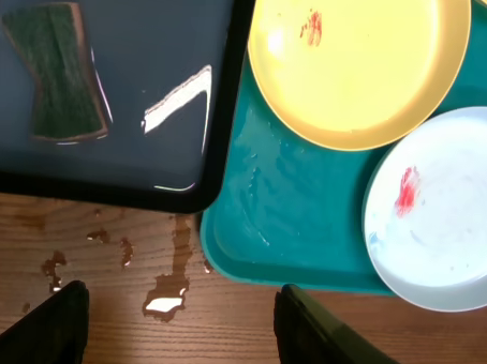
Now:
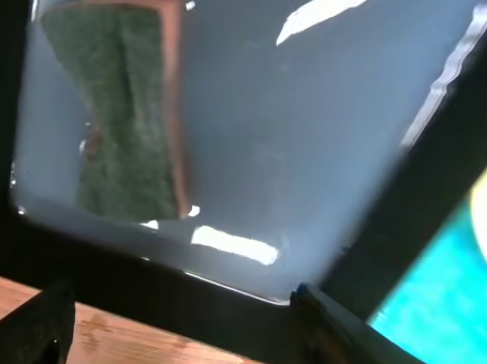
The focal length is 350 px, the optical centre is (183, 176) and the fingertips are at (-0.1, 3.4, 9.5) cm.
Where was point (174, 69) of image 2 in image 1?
[82, 39]
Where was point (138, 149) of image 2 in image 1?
[69, 87]
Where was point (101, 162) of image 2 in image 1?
[47, 98]
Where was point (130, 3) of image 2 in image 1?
[52, 4]
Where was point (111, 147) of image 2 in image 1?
[53, 83]
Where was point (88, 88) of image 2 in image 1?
[33, 52]
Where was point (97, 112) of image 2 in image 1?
[41, 66]
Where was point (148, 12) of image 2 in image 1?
[64, 5]
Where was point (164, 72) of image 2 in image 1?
[77, 40]
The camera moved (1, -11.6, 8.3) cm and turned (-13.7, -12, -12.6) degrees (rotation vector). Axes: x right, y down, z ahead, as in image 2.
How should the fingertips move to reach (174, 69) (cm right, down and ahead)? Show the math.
In image 1: (82, 39)
Lens distortion: small
Without the rotation = (82, 39) rotated by (13.7, 12, 12.6) degrees = (194, -77)
Parallax in y = -77 − 69 = -146 px
Pixels from centre = -77 − 176 = -253 px
Depth = (focal length × move down − pixels from centre × move ahead) ÷ parallax = (350 × (-11.6) − (-253) × 8.3) ÷ (-146) = (-4060 − (-2099.9)) ÷ (-146) = -1960.1 ÷ (-146) = 13.4 cm
Right of the camera = (x − centre x) × depth ÷ focal length = (174 − 183) × 13.4 ÷ 350 = -0.3 cm
Down from the camera = (y − centre y) × depth ÷ focal length = (69 − 176) × 13.4 ÷ 350 = -4.1 cm
Offset = (right, down, depth) − fingertips = (-0.3, -4.1, 13.4) − (-0.1, 3.4, 9.5) = (-0.2, -7.5, 3.9) cm
Would the fingertips close on that exact spot? no
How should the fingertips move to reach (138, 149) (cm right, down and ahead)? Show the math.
In image 1: (69, 87)
Lens distortion: small
Without the rotation = (69, 87) rotated by (13.7, 12, 12.6) degrees = (171, -20)
Parallax in y = -20 − 149 = -169 px
Pixels from centre = -20 − 176 = -196 px
Depth = (focal length × move down − pixels from centre × move ahead) ÷ parallax = (350 × (-11.6) − (-196) × 8.3) ÷ (-169) = (-4060 − (-1626.8)) ÷ (-169) = -2433.2 ÷ (-169) = 14.4 cm
Right of the camera = (x − centre x) × depth ÷ focal length = (138 − 183) × 14.4 ÷ 350 = -1.9 cm
Down from the camera = (y − centre y) × depth ÷ focal length = (149 − 176) × 14.4 ÷ 350 = -1.1 cm
Offset = (right, down, depth) − fingertips = (-1.9, -1.1, 14.4) − (-0.1, 3.4, 9.5) = (-1.8, -4.5, 4.9) cm
Would the fingertips close on that exact spot? no
